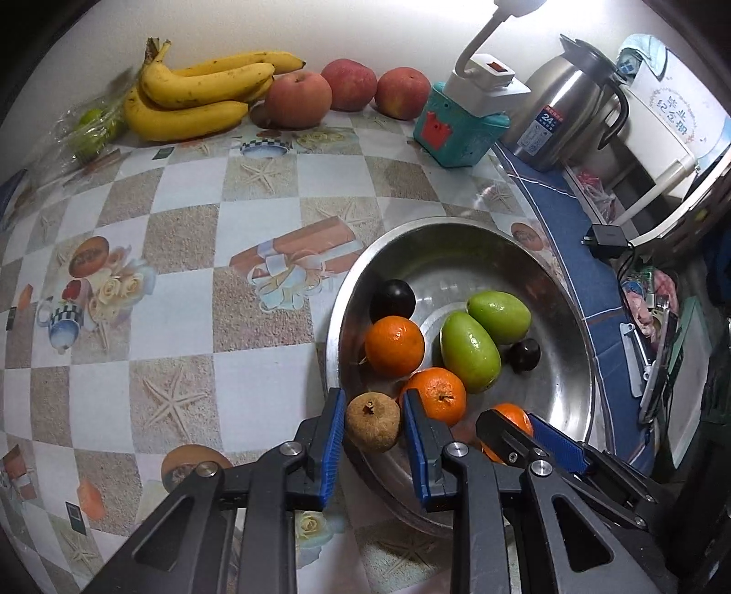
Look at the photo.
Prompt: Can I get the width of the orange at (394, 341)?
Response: My estimate is 0.035 m.

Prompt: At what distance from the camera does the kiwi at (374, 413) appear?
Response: That's 0.105 m.

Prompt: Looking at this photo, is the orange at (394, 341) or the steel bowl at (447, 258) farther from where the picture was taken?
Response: I think the steel bowl.

